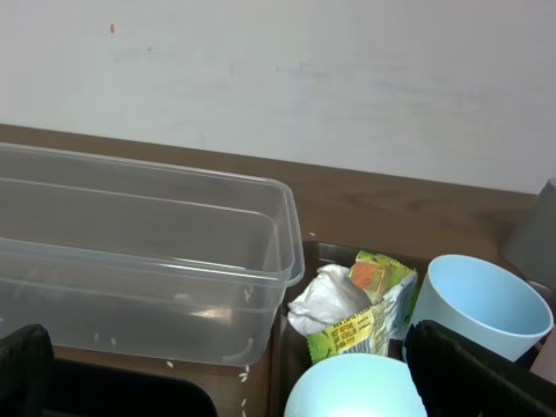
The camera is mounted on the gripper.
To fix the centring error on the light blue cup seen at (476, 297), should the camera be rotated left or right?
Right
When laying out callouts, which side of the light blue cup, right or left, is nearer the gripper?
Left
